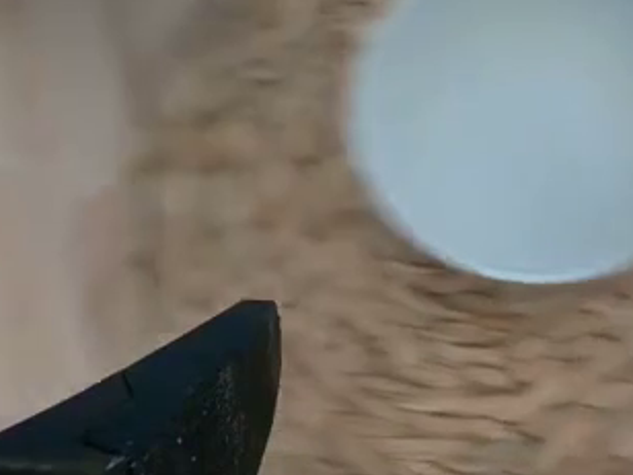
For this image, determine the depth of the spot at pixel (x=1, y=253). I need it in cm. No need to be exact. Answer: Maybe 38 cm.
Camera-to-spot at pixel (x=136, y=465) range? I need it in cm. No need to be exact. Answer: Roughly 6 cm from the viewpoint.
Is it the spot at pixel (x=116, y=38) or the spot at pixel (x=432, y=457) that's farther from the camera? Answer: Farther: the spot at pixel (x=116, y=38)
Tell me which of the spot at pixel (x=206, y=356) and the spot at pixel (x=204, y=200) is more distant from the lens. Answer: That would be the spot at pixel (x=204, y=200).
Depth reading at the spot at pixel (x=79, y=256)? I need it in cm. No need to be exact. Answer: That's 38 cm.
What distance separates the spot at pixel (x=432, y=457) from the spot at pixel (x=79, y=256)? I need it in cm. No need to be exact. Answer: Roughly 21 cm in a straight line.
